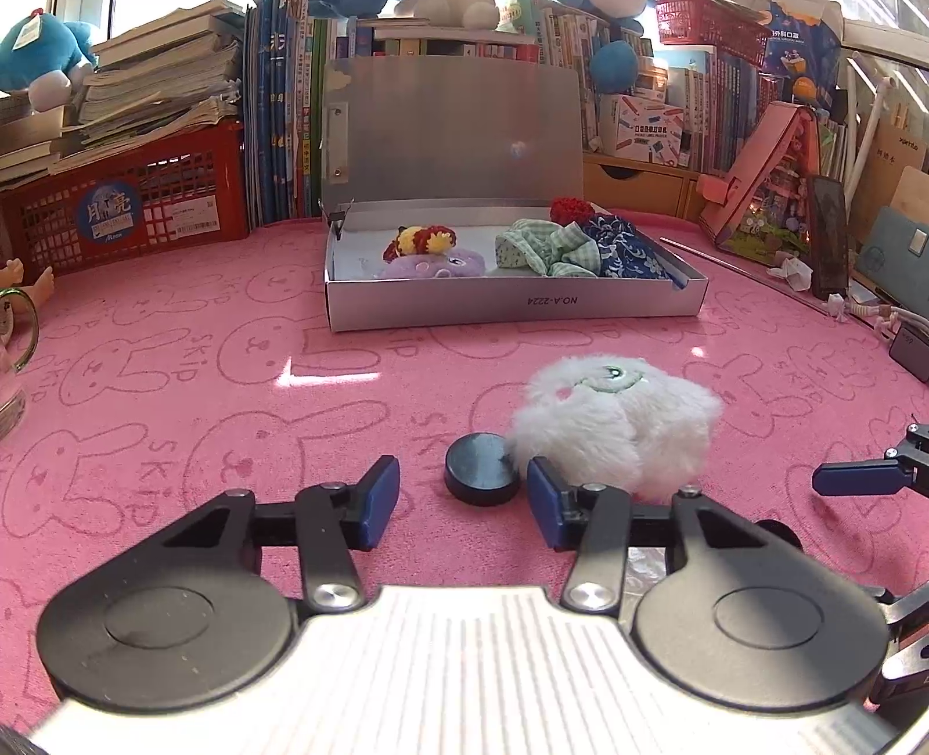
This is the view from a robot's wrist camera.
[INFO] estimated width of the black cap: 1.1 inches.
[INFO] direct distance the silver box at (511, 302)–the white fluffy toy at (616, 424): 5.6 inches.
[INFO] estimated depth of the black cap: 6.8 inches.
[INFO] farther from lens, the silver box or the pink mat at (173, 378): The silver box.
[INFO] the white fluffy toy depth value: 6.4 inches.
